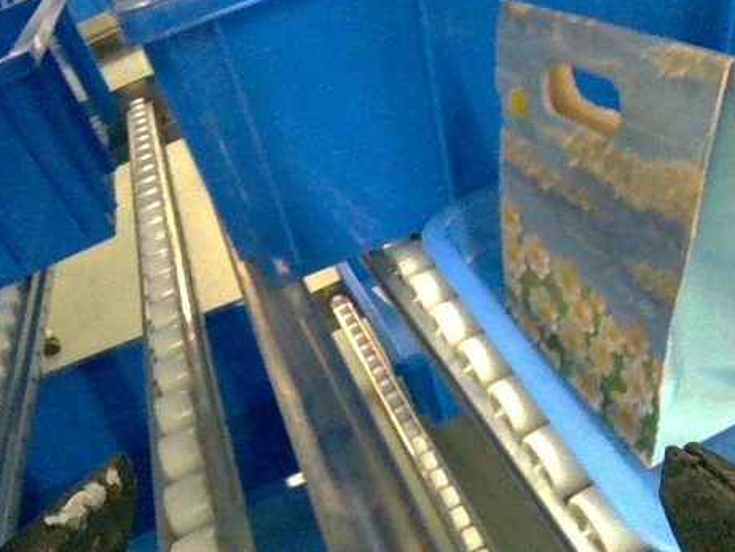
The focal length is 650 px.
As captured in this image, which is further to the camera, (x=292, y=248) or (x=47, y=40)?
(x=47, y=40)

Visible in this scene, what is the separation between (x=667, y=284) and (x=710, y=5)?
0.261 m

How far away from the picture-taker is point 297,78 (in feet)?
1.081

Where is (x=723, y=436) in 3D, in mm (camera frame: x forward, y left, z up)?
(253, -140, -64)

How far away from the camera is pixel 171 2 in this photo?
288mm

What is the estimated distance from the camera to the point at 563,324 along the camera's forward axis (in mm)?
291

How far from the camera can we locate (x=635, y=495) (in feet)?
0.711

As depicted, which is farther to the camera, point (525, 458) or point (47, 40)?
point (47, 40)

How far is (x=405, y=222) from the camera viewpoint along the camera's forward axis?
397 mm

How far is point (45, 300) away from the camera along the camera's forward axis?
0.602m

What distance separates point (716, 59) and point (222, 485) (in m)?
0.283

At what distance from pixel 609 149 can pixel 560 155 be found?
2.8 centimetres

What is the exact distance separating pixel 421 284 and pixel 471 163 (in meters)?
0.077

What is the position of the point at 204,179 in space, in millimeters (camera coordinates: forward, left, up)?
(373, 93, 55)

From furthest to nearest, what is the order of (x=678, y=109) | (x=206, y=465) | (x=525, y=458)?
(x=206, y=465), (x=525, y=458), (x=678, y=109)

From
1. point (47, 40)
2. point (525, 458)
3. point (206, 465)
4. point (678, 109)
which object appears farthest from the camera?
point (47, 40)

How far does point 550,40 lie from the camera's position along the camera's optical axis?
9.43 inches

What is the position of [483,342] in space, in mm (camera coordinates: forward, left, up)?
(341, -61, -36)

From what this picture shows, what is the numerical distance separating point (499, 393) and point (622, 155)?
136 millimetres

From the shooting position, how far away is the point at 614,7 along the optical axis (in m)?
0.370

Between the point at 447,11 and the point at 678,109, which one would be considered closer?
the point at 678,109

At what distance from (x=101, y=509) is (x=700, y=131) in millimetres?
175

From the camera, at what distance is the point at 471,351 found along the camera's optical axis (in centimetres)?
34.0
